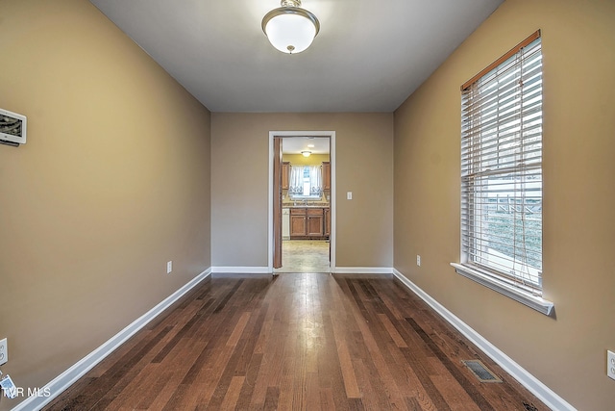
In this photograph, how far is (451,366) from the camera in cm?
174

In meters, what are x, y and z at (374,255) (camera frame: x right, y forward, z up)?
(0.99, 3.92, -0.74)

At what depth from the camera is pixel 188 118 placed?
10.4 feet

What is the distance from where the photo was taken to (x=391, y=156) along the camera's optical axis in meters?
3.90

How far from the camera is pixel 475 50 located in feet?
6.61

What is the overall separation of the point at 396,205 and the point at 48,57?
3.65 metres

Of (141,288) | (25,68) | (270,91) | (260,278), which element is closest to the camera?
(25,68)

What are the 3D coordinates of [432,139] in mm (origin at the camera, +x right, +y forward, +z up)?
(1275, 2688, 674)

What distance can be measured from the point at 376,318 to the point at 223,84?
2882mm

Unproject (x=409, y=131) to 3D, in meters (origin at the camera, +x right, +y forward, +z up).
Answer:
(1.27, 3.28, 0.92)

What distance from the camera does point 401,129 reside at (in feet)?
11.7

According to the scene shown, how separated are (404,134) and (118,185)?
317 cm

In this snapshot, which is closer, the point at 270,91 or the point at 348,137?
the point at 270,91

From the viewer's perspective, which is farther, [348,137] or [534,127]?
[348,137]

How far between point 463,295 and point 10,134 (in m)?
3.02

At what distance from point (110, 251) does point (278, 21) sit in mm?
1955

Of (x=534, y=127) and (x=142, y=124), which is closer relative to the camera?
(x=534, y=127)

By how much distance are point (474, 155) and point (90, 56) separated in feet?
9.20

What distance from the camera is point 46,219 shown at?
4.74 feet

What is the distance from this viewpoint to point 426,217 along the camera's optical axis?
2.85m

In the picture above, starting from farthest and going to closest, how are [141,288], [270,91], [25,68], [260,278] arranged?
[260,278]
[270,91]
[141,288]
[25,68]

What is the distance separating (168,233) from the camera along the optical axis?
2.71 m

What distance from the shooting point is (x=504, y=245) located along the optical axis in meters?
1.77
